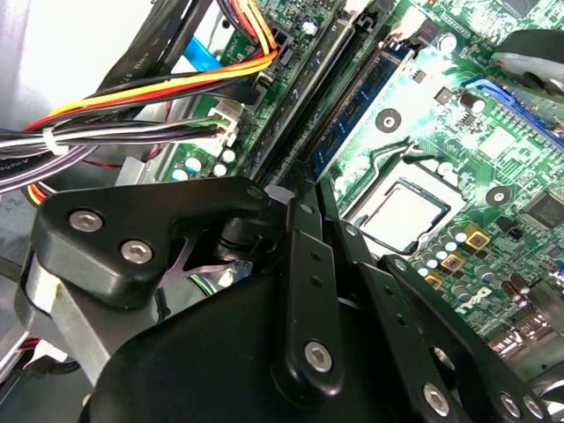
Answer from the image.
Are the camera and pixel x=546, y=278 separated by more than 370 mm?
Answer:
no
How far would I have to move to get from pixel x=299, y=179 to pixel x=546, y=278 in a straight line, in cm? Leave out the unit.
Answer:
17.3
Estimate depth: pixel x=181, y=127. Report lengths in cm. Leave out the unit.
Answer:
12.9
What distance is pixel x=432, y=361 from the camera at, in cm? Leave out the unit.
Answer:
7.7
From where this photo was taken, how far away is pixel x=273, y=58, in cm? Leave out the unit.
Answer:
12.6
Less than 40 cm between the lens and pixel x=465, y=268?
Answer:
yes
